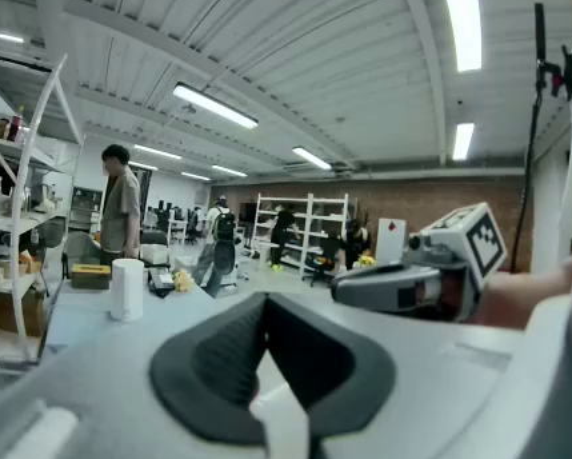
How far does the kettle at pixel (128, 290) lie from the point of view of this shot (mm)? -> 660 mm
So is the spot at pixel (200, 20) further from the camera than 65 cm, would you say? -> yes
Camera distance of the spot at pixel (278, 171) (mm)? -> 5395 mm
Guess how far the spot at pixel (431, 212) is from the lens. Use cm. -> 384.2 cm
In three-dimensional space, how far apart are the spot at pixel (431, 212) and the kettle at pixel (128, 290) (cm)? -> 488.9 cm
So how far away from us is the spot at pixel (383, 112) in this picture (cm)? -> 244.8 cm
